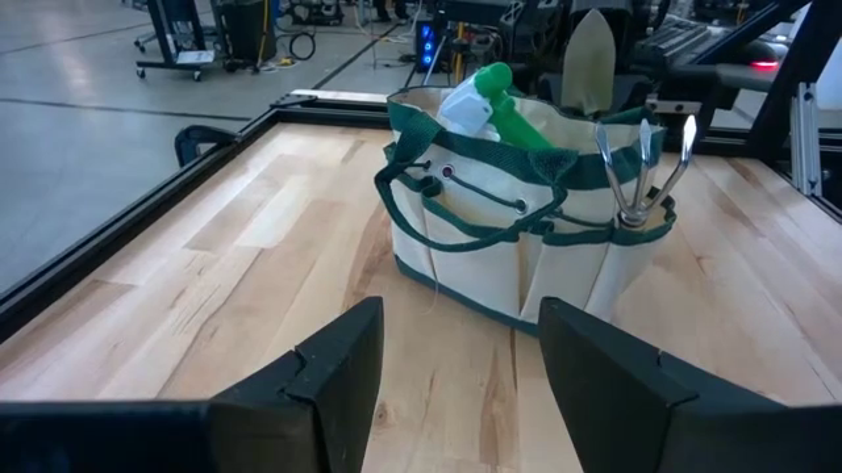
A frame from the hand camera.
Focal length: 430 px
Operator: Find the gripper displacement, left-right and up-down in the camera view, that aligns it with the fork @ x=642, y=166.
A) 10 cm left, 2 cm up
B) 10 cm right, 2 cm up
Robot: B
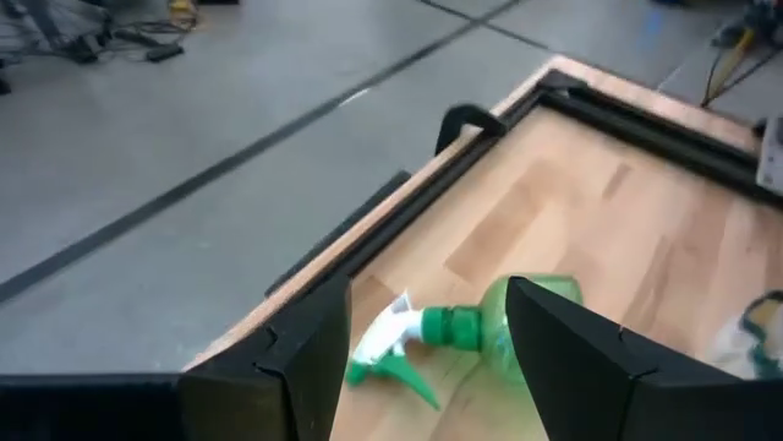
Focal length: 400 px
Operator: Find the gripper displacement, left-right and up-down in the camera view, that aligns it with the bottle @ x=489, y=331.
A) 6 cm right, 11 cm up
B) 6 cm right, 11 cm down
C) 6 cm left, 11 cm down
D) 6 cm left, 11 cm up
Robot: B
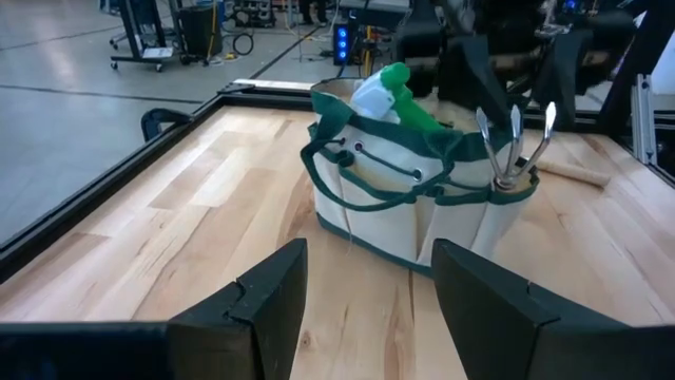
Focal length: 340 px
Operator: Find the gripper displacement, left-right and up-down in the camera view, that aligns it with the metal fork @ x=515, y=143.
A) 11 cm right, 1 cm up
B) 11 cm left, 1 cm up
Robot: A
